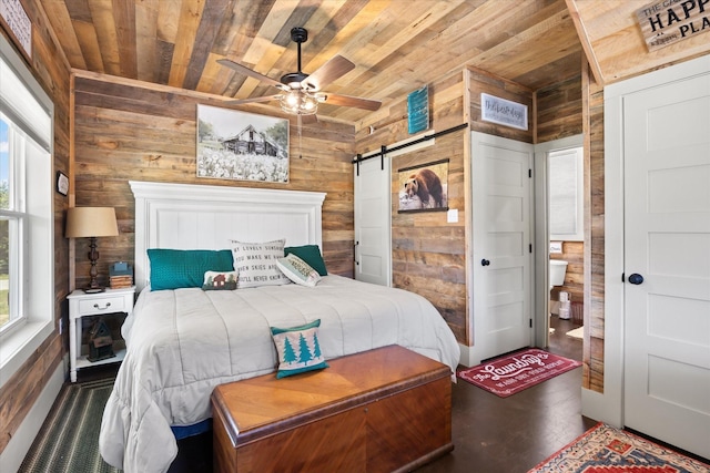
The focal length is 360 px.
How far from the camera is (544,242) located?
144 inches

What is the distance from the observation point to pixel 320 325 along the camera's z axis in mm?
2096

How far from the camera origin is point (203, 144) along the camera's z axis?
382cm

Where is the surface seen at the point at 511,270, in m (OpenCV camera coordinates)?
(1.53, 0.33, 3.54)

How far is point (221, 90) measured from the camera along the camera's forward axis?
3.72m

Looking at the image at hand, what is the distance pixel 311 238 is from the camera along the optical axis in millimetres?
4363

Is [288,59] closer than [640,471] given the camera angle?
No

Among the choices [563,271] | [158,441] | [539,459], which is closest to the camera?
[158,441]

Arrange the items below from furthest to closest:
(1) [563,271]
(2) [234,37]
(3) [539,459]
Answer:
1. (1) [563,271]
2. (2) [234,37]
3. (3) [539,459]

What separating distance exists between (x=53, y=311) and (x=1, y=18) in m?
1.79

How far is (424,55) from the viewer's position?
119 inches

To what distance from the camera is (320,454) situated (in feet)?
5.05

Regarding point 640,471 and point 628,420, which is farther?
point 628,420

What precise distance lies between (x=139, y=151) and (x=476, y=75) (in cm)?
326

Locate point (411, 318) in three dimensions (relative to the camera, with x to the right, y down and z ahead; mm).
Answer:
(379, 556, 2463)

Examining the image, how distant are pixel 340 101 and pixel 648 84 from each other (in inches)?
76.9

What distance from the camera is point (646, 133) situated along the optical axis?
2086 millimetres

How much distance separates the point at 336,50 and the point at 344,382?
2.49 m

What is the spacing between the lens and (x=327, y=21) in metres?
2.50

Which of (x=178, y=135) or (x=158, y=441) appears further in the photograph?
(x=178, y=135)

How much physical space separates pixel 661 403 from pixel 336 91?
140 inches

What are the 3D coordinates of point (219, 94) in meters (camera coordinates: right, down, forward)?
(-1.44, -1.50, 3.85)

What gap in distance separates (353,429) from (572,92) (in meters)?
3.46
